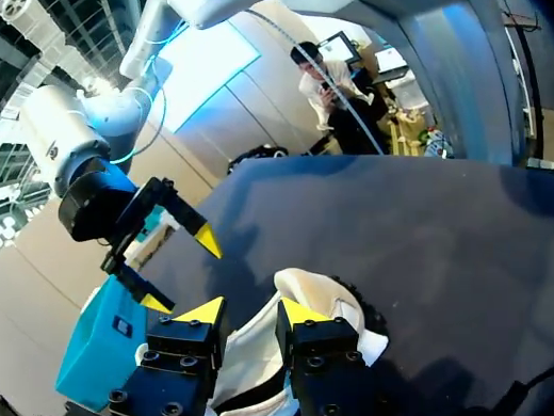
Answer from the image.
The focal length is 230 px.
Q1. Does the point at (273, 226) lie farther from the camera than the point at (313, 79)?
A1. No.

Q2. Does the point at (269, 42) sit beyond the 3 feet mark from the camera?
A2. Yes.

Q3. Range to the point at (414, 147)?
A3. 4.9 feet.

Q4. Ranking the point at (245, 122) and the point at (146, 202) by distance from the camera, which comes out farther?
A4. The point at (245, 122).

Q5. the depth at the point at (78, 339)?
A5. 1.4 feet.

Q6. What is the Euclidean distance between the point at (273, 226) and the point at (414, 147)?
A6. 5.2 feet.

